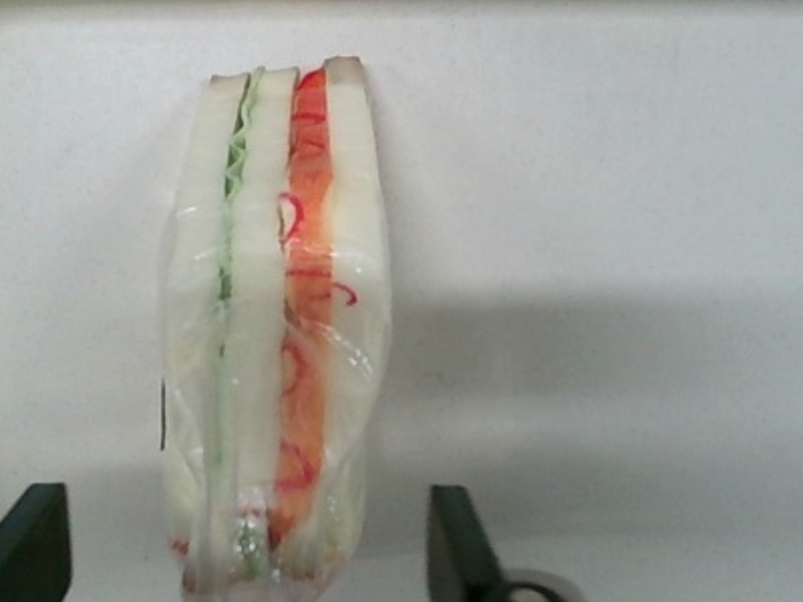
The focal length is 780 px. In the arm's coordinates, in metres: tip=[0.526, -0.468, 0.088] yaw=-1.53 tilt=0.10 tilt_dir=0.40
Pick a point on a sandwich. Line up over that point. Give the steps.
Sandwich: pixel (276, 373)
Spot straight below the gripper: (253, 510)
Gap right in the picture ~ 0.005 m
Gap up in the picture ~ 0.029 m
Picture right, in the arm's axes = (cos(yaw), sin(yaw)) = (cos(-1.53), sin(-1.53)) = (0.041, -0.999)
Picture up, in the arm's axes = (-sin(yaw), cos(yaw)) = (0.999, 0.041)
Move = gap right * picture right + gap up * picture up = 0.005 * (0.041, -0.999) + 0.029 * (0.999, 0.041) = (0.029, -0.004) m
New position = tip + move = (0.526, -0.468) + (0.029, -0.004) = (0.555, -0.472) m
Distance to move = sqrt(0.029**2 + (-0.004)**2) = 0.029 m
Lined up before the move (within 0.02 m)? 0.029 >= 0.02, so no
